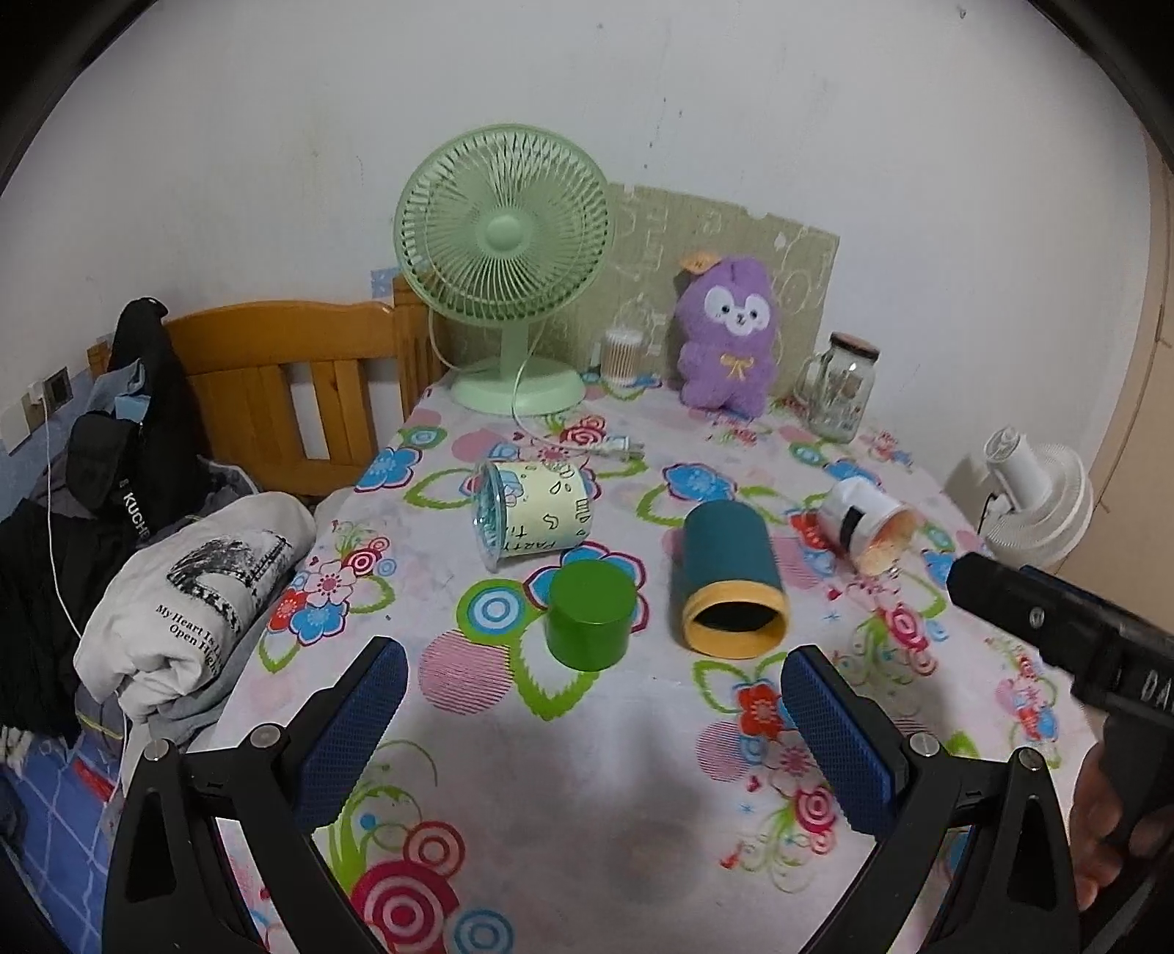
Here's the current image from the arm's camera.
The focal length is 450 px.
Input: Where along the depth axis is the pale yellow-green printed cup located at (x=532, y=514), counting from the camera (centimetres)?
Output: 29.1 centimetres
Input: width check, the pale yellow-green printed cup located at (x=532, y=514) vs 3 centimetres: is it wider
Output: yes
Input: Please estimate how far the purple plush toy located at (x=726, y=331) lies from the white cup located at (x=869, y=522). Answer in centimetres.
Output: 32.6 centimetres
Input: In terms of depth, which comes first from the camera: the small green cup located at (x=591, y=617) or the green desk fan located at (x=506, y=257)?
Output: the small green cup
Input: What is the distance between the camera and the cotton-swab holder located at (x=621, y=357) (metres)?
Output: 0.598 metres
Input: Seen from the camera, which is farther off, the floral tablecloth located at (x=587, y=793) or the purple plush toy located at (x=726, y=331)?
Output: the purple plush toy
